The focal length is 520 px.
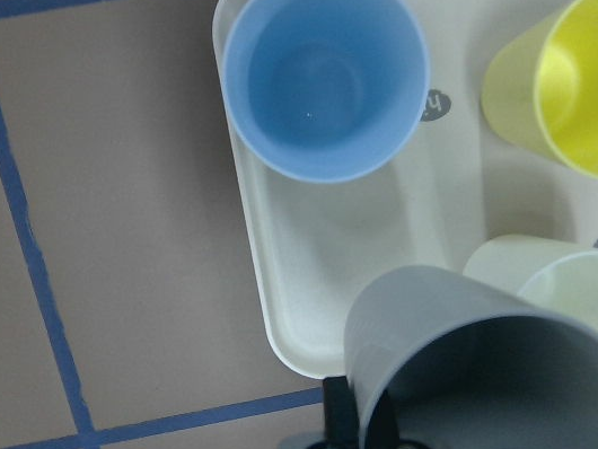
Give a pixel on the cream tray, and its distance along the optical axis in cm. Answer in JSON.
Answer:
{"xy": [321, 266], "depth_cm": 31.1}

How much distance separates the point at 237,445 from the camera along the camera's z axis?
1.100 ft

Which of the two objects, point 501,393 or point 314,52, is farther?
point 314,52

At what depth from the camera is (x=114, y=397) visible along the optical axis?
326mm

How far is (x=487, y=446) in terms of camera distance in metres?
0.180

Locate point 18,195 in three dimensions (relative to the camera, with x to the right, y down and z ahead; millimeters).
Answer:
(-158, -16, 299)

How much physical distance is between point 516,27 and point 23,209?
0.293 metres

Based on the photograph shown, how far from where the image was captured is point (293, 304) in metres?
0.316

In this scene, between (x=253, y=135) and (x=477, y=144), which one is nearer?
(x=253, y=135)

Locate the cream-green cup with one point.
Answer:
(580, 310)

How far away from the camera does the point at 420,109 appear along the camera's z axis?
221 mm

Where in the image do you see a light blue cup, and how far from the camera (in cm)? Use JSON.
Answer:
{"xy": [326, 75], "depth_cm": 28.4}

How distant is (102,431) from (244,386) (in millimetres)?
93

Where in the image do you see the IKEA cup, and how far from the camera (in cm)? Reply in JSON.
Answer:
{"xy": [501, 383], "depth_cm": 19.7}

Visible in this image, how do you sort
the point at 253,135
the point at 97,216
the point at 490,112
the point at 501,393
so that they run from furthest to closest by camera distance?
the point at 97,216
the point at 490,112
the point at 253,135
the point at 501,393

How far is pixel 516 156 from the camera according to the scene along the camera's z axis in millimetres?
297

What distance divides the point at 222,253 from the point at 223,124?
0.246 feet

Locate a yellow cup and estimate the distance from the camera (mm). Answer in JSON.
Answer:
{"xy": [591, 78], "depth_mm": 281}

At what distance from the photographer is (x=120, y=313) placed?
315mm

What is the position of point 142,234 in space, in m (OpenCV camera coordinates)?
(-0.091, 0.006, 0.307)

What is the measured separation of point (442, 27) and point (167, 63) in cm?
15.1

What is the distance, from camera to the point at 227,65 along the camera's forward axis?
0.731 ft
